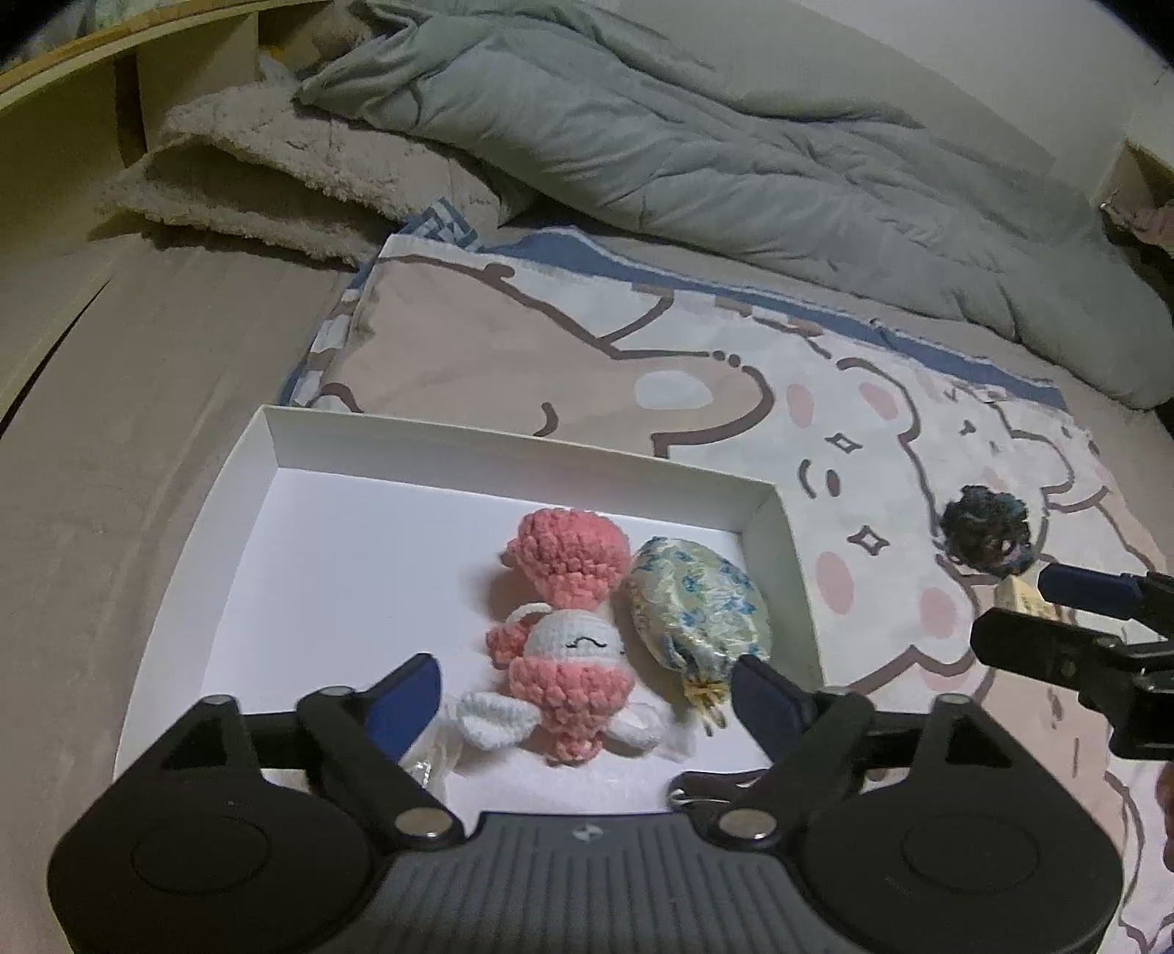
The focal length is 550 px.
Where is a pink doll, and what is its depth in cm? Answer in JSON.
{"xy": [572, 684], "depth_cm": 22.0}
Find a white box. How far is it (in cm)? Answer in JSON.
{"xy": [344, 548], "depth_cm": 28.2}
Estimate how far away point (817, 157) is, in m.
0.69
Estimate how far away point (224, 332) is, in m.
0.38
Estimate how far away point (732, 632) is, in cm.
26.8
